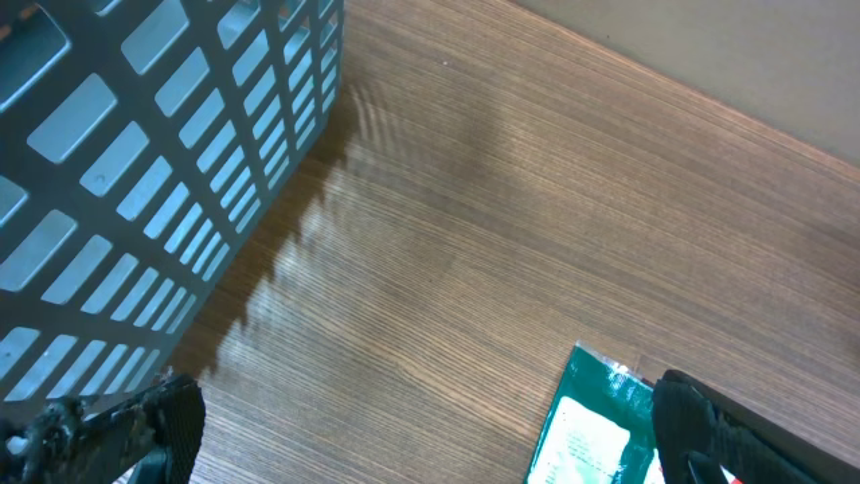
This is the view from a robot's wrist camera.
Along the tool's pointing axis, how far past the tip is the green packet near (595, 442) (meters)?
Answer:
0.139
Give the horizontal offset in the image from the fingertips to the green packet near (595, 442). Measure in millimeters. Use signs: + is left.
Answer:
-115
